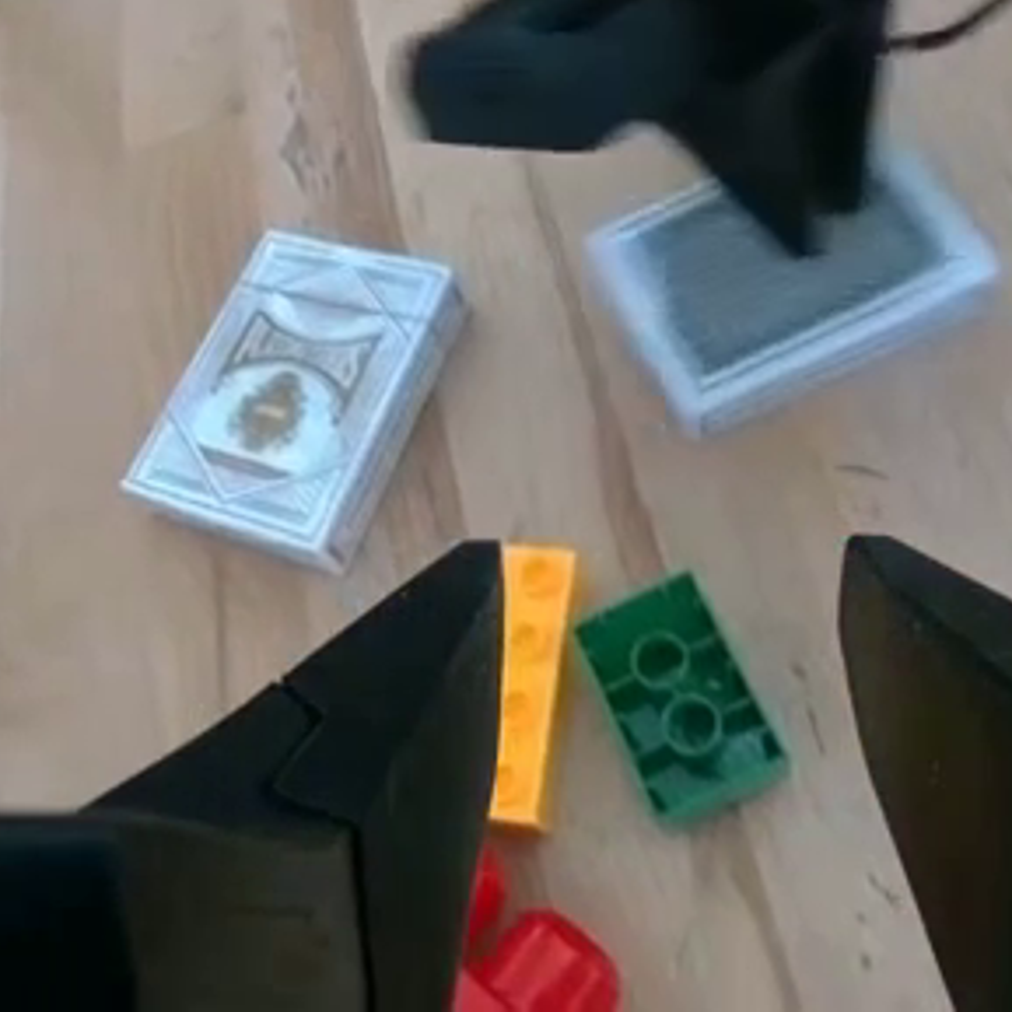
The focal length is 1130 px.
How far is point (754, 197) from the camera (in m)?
0.29
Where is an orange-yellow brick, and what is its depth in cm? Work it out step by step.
Location: (541, 569)
Opposite edges: (526, 827), (541, 547)
Size in the image = sqrt((541 - 526)^2 + (827 - 547)^2) = 280 px
Real size: about 6.2 cm
Depth = focal length * real size / size in the image = 1130 * 6.2 / 280 = 25.0 cm
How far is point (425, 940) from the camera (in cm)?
7.4
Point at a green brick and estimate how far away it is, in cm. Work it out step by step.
Location: (705, 751)
Opposite edges: (616, 733), (741, 670)
Size in the image = sqrt((741 - 616)^2 + (733 - 670)^2) = 140 px
Real size: about 3.2 cm
Depth = focal length * real size / size in the image = 1130 * 3.2 / 140 = 25.8 cm
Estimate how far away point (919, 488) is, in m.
0.28
